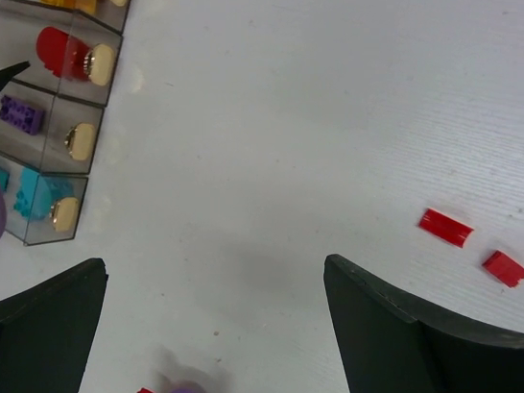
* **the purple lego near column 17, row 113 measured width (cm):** 3.2
